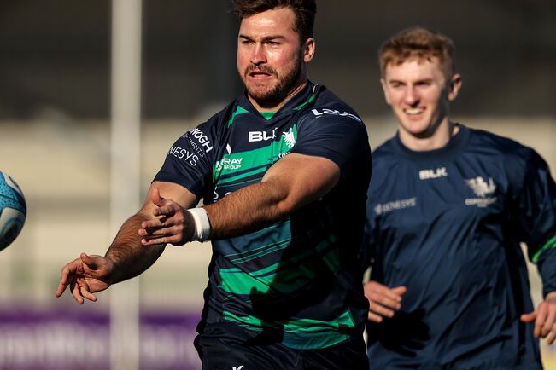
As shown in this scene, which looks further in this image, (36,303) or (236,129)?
(36,303)

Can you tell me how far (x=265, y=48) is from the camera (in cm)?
942

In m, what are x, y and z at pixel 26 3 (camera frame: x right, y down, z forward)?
(-4.45, -3.21, 42.34)

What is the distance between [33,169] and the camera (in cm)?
4274

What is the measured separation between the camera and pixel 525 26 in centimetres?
4083

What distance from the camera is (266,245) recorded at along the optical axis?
9429mm

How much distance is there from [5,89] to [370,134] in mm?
6670

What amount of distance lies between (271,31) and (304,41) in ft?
0.78

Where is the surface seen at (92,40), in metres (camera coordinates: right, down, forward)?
(-3.26, -2.55, 42.13)

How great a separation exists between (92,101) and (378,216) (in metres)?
31.1

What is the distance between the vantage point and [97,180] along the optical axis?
139 ft

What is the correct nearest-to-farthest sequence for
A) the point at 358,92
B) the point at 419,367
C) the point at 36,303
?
the point at 419,367
the point at 36,303
the point at 358,92

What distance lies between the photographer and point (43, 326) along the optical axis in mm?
30002

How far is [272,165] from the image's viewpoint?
9.15 meters

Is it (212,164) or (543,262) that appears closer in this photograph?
(212,164)

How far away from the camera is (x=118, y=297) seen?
2898 centimetres

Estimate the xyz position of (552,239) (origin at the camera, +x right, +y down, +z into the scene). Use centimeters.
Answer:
(131, 26, 1146)

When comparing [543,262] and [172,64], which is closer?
[543,262]

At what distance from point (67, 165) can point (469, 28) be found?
7.56 m

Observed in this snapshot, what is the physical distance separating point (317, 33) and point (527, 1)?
12.0 ft

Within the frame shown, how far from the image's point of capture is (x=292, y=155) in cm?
875

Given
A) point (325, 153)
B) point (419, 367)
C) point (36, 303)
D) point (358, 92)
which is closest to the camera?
point (325, 153)

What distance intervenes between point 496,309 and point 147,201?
2.57 meters
